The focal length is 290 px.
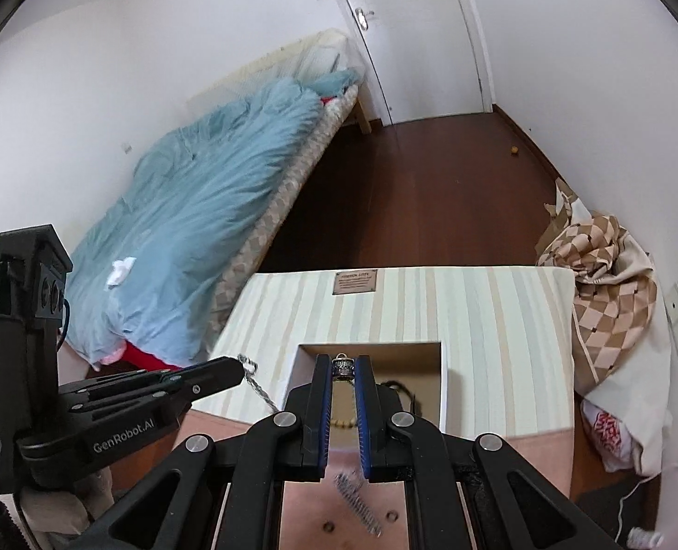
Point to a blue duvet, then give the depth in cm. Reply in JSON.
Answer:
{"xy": [196, 207], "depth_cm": 63.0}

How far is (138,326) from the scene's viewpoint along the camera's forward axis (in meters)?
0.457

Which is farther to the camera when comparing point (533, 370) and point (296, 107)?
point (296, 107)

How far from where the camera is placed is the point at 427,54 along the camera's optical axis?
1587 millimetres

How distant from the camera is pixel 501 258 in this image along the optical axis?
36.97 inches

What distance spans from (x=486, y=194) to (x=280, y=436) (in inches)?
55.00

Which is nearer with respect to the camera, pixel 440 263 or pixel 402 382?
pixel 402 382

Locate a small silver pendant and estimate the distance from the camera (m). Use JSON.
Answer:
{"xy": [343, 365], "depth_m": 0.125}

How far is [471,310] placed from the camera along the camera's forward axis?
36.7cm

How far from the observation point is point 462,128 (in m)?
1.728

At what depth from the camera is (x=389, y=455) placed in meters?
0.063

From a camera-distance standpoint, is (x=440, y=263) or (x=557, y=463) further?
(x=440, y=263)

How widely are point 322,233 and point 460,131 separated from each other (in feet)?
4.207

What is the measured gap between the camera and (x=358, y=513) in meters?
0.239

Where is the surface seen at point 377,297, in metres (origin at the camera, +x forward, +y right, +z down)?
(0.440, 0.060, 0.035)

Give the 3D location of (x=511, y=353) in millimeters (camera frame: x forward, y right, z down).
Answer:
(305, 218, 97)

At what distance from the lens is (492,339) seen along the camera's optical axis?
1.075ft

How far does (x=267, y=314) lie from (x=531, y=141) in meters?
1.682

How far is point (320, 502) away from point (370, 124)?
8.066 ft
